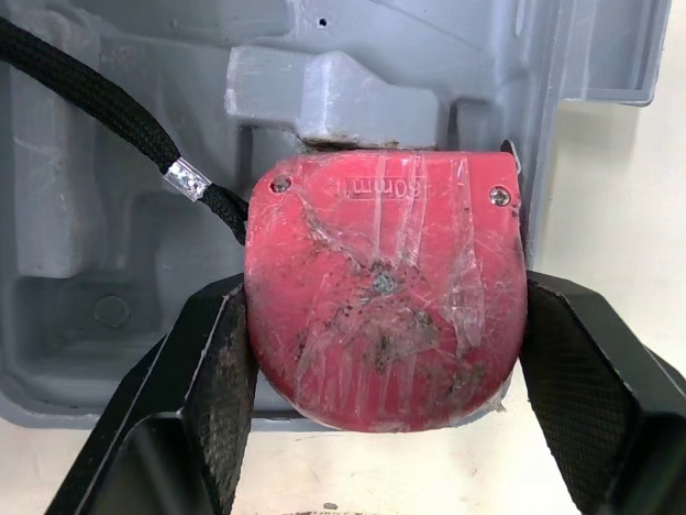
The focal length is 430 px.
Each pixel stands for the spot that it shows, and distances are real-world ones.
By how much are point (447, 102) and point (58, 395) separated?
0.107m

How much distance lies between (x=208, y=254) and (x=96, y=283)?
2.5cm

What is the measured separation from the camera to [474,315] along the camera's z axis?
0.081m

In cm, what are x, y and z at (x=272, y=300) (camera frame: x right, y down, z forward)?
(-1.3, 0.8, 8.3)

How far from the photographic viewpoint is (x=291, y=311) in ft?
0.267

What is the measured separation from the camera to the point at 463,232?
0.276 ft

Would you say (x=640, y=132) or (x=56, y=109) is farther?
(x=640, y=132)

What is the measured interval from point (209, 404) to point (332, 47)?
0.079 m

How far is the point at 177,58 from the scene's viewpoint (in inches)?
3.65

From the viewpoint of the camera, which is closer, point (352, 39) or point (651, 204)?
point (352, 39)

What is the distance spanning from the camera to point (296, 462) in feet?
0.395

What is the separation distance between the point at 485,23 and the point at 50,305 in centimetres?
11.5

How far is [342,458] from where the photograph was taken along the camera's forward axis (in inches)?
4.82

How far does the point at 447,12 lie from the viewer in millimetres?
100

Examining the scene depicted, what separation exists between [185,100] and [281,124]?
0.023 metres

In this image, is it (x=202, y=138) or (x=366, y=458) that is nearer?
(x=202, y=138)

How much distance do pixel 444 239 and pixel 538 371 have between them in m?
0.032

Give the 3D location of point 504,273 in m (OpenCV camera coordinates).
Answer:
(0.031, 0.003, 0.083)

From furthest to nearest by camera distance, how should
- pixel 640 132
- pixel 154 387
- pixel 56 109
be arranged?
pixel 640 132 > pixel 56 109 > pixel 154 387

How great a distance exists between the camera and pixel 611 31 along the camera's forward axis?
0.307ft

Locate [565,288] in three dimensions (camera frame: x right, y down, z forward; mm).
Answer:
(42, 6, 81)

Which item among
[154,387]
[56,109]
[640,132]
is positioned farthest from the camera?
[640,132]

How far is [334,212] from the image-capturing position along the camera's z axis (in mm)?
85
